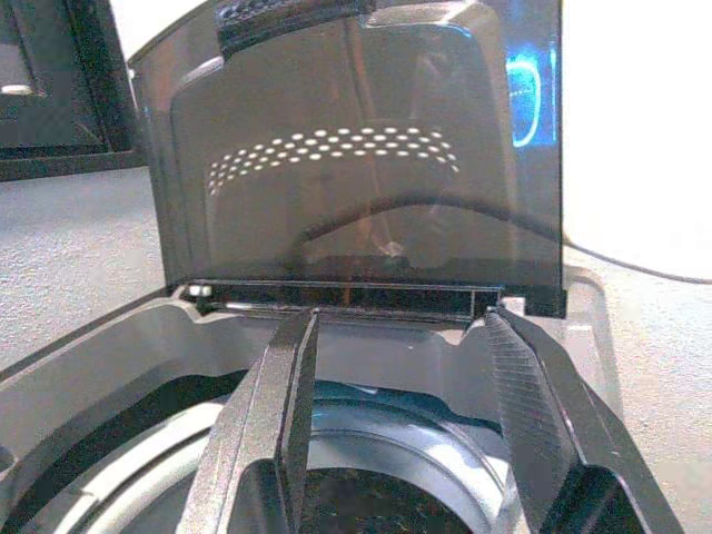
[request] For this image, determine the depth of pixel x=691, y=417. A rough figure will do.
[reply] 527mm
[request] distance from camera to pixel x=263, y=243? A rough figure will do.
[reply] 515mm
[request] Determine whether pixel x=517, y=221 is positioned farther from the camera than pixel x=22, y=108. Return a boolean.
[reply] False
[request] Distance from camera to pixel x=679, y=46: does it exceed 300mm? Return a boolean.
[reply] True
